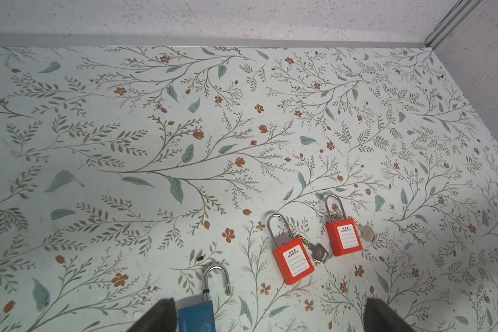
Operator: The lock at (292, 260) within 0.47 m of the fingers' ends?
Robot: yep
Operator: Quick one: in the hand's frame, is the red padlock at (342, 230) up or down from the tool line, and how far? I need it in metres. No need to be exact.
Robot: down 0.12
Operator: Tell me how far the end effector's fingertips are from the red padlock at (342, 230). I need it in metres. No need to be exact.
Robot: 0.26
